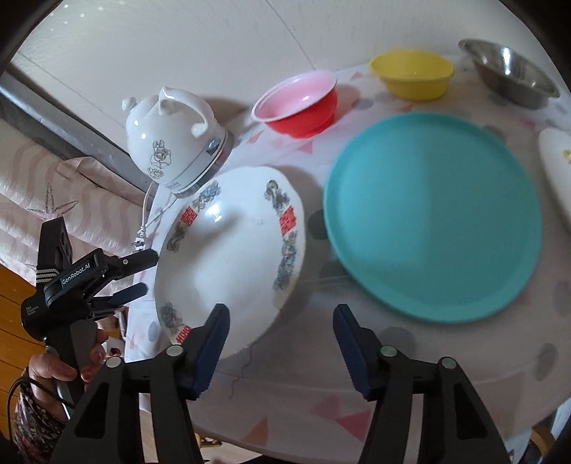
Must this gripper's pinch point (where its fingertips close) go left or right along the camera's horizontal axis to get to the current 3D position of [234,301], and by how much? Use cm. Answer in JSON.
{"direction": "left", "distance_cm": 4.6}

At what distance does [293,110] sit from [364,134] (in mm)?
150

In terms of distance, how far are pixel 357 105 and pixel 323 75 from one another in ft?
0.203

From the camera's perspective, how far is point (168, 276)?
0.256 meters

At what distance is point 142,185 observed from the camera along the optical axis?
49.4 centimetres

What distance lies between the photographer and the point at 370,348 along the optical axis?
0.075 meters

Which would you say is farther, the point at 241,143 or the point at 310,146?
the point at 241,143

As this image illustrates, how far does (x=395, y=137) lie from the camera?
0.185 meters

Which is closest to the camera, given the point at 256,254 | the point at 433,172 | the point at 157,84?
the point at 433,172

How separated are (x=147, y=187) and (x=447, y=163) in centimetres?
63.6

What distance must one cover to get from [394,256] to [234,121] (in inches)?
16.27

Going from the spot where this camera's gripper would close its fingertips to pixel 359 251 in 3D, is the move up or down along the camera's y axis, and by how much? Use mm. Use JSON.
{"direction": "up", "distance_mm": 34}

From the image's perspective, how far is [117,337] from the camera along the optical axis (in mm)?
660

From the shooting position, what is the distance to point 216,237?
26.1 centimetres

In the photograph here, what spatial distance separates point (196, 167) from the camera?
0.325m

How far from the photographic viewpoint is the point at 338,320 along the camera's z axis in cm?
10.6

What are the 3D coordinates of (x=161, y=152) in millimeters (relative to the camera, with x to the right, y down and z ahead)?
(-185, -148, 281)

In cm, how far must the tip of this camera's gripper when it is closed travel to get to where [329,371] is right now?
6.2

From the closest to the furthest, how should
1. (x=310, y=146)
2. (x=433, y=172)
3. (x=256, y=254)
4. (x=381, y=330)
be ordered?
(x=381, y=330)
(x=433, y=172)
(x=256, y=254)
(x=310, y=146)

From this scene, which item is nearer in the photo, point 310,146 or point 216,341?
point 216,341

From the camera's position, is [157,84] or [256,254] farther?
[157,84]

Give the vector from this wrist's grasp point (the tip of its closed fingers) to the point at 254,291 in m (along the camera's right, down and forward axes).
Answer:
(-0.025, 0.003, 0.068)

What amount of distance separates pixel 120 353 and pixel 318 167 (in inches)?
36.75

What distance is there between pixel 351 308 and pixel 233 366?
0.119m

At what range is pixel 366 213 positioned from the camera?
0.576 ft

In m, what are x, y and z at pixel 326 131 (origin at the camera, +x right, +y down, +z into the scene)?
(0.056, -0.143, 0.240)

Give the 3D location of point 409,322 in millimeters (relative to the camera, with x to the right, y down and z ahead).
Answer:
(86, 50, 122)
